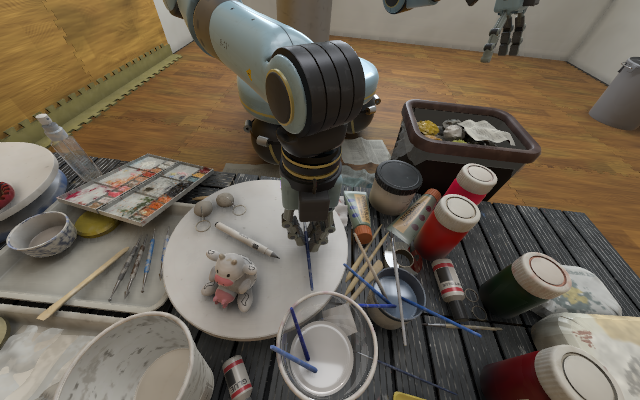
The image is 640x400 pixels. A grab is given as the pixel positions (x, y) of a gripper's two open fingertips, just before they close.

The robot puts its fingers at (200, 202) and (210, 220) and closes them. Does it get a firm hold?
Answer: Yes

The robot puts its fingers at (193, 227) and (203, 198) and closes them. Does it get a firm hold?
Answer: Yes

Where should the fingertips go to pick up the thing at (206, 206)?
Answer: [[194, 203], [212, 221]]

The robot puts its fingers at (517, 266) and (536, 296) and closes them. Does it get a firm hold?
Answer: No

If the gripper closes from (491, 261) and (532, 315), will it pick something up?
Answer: No

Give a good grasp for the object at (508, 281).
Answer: [[506, 257], [558, 306]]

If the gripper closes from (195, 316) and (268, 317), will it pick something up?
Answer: No

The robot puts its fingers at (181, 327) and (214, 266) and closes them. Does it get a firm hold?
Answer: No

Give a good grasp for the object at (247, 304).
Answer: [[201, 262], [257, 287]]

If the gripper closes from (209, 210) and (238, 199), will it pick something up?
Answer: No

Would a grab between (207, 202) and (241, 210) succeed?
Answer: No

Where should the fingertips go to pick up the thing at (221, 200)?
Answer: [[223, 190], [229, 217]]

